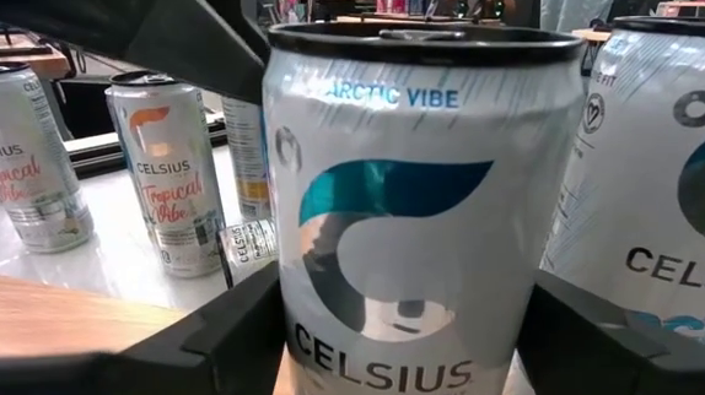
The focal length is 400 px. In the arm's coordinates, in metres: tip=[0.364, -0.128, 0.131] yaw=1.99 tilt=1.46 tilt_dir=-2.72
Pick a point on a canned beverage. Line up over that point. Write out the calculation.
Canned beverage: pixel (15, 138)
Spot straight below the gripper: (399, 281)
Offset right in the picture ≈ -0.280 m
Offset up in the picture ≈ 0.207 m
Picture right, in the arm's axes = (cos(yaw), sin(yaw)) = (cos(1.99), sin(1.99)) = (-0.407, 0.913)
Picture up, in the arm's axes = (-sin(yaw), cos(yaw)) = (-0.913, -0.407)
Move = offset right × picture right + offset up × picture up = -0.280 × (-0.407, 0.913) + 0.207 × (-0.913, -0.407) = (-0.075, -0.340) m
Goal = tip + move = (0.364, -0.128) + (-0.075, -0.340) = (0.289, -0.468) m
Distance to move = √((-0.075)² + (-0.340)²) = 0.348 m
Already lined up (within 0.02 m)? 0.348 ≥ 0.02, so no
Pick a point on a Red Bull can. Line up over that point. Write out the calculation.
Red Bull can: pixel (242, 113)
Spot straight below the gripper: (399, 281)
Offset right in the picture ≈ -0.115 m
Offset up in the picture ≈ 0.254 m
Picture right, in the arm's axes = (cos(yaw), sin(yaw)) = (cos(1.99), sin(1.99)) = (-0.407, 0.913)
Picture up, in the arm's axes = (-sin(yaw), cos(yaw)) = (-0.913, -0.407)
Move = offset right × picture right + offset up × picture up = -0.115 × (-0.407, 0.913) + 0.254 × (-0.913, -0.407) = (-0.185, -0.208) m
Goal = tip + move = (0.364, -0.128) + (-0.185, -0.208) = (0.179, -0.336) m
Distance to move = √((-0.185)² + (-0.208)²) = 0.278 m
Already lined up (within 0.02 m)? 0.278 ≥ 0.02, so no
